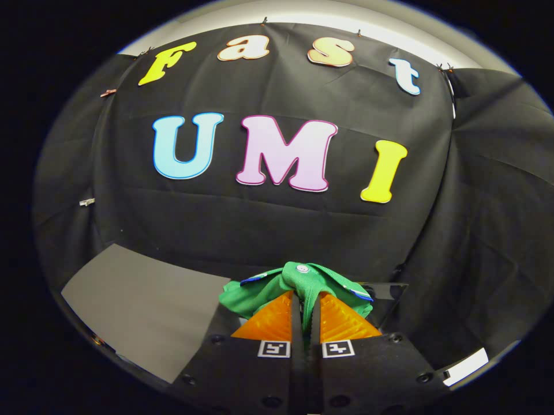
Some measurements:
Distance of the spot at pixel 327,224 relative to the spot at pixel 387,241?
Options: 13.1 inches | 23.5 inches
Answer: 13.1 inches
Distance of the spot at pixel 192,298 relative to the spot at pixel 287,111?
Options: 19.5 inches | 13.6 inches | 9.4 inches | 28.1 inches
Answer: 28.1 inches
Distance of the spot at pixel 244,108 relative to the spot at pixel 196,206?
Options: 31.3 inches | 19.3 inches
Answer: 19.3 inches
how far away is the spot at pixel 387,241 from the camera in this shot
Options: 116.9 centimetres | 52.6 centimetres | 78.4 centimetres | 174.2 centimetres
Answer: 78.4 centimetres
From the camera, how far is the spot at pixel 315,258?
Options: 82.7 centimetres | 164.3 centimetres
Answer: 82.7 centimetres
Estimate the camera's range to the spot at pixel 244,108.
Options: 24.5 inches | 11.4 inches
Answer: 24.5 inches
